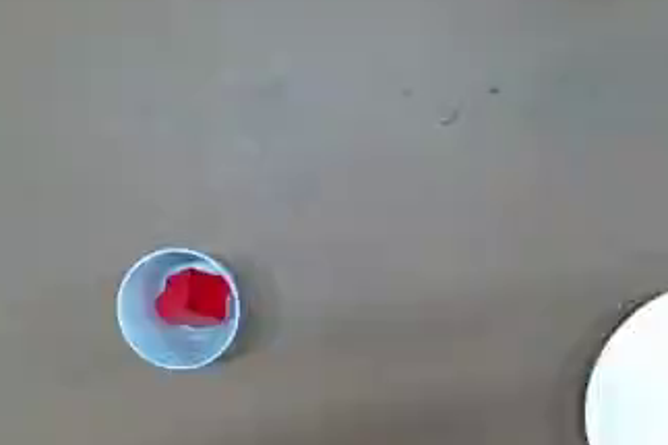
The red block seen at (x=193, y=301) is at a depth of 55.0 cm.
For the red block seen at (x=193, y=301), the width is 4.9 cm.
